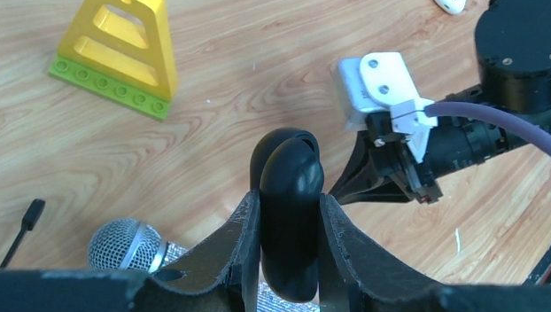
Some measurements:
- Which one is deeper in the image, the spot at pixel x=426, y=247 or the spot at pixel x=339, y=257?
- The spot at pixel x=426, y=247.
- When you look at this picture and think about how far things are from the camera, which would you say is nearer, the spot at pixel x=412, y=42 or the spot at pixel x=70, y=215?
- The spot at pixel x=70, y=215.
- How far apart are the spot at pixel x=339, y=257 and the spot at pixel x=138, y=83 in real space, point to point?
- 0.283m.
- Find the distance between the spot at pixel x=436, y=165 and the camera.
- 0.279m.
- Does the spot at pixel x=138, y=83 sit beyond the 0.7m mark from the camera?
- No.
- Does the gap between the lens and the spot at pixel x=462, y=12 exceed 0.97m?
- No.
